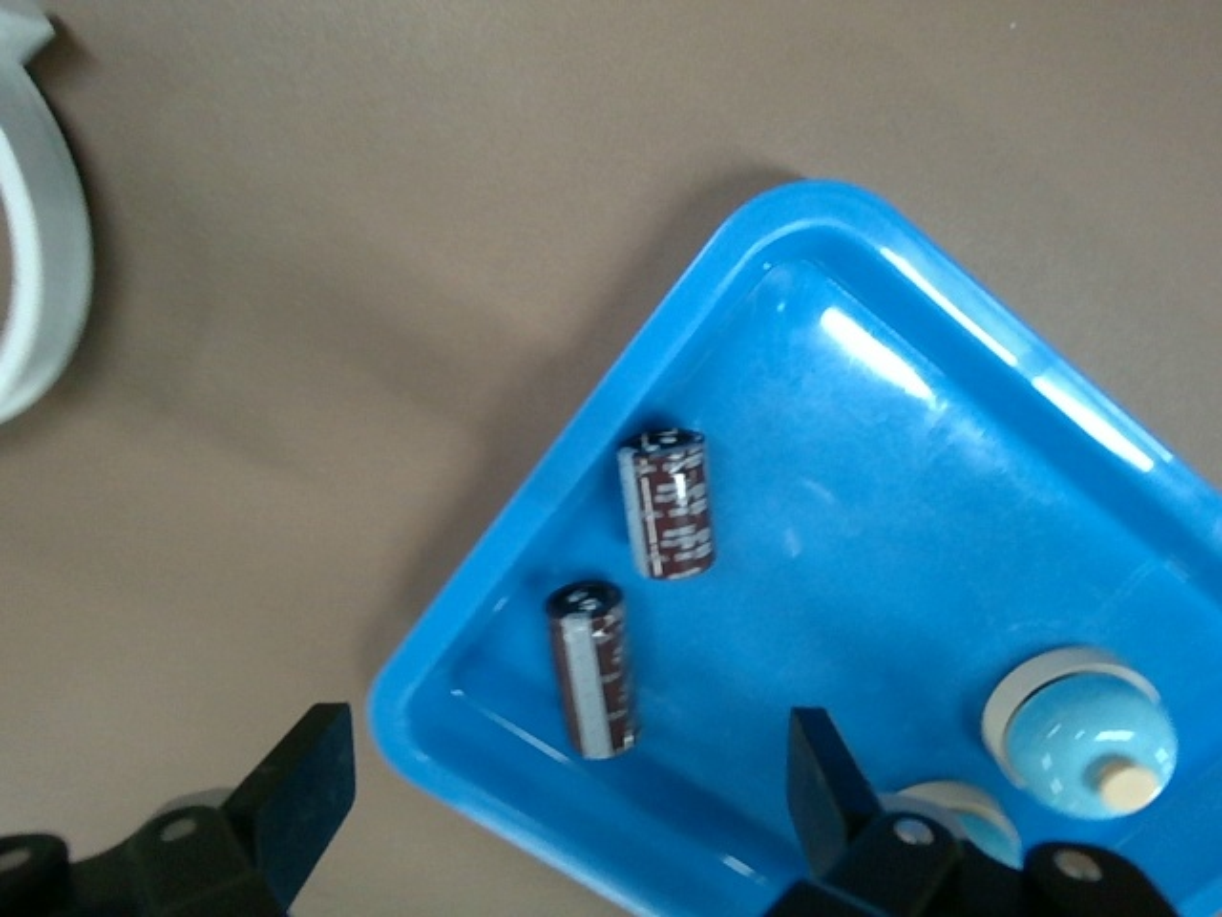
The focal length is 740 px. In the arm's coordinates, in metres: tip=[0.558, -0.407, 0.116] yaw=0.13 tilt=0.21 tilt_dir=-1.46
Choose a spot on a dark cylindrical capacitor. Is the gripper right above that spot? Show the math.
Dark cylindrical capacitor: pixel (583, 610)
Going straight down, the gripper lands at: (589, 540)
Gap right in the image ≈ -0.002 m
Gap up in the image ≈ -0.019 m
Image right, in the arm's axes = (cos(yaw), sin(yaw)) = (cos(0.13), sin(0.13)) = (0.992, 0.130)
Image up, in the arm's axes = (-sin(yaw), cos(yaw)) = (-0.130, 0.992)
Move = gap right · image right + gap up · image up = -0.002 · (0.992, 0.130) + (-0.019) · (-0.130, 0.992) = (0.000, -0.019) m
Target = tip + move = (0.558, -0.407) + (0.000, -0.019) = (0.558, -0.426) m
Length of the move = √(0.000² + (-0.019)²) = 0.019 m
Lined up (within 0.02 m)? 0.019 < 0.02, so yes
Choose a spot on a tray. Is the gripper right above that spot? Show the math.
Tray: pixel (940, 511)
Going straight down, the gripper lands at: (589, 540)
Gap right in the image ≈ 0.129 m
Gap up in the image ≈ 0.008 m
Image right, in the arm's axes = (cos(yaw), sin(yaw)) = (cos(0.13), sin(0.13)) = (0.992, 0.130)
Image up, in the arm's axes = (-sin(yaw), cos(yaw)) = (-0.130, 0.992)
Move = gap right · image right + gap up · image up = 0.129 · (0.992, 0.130) + 0.008 · (-0.130, 0.992) = (0.127, 0.025) m
Target = tip + move = (0.558, -0.407) + (0.127, 0.025) = (0.685, -0.382) m
Length of the move = √(0.127² + 0.025²) = 0.129 m
Lined up (within 0.02 m)? 0.129 ≥ 0.02, so no
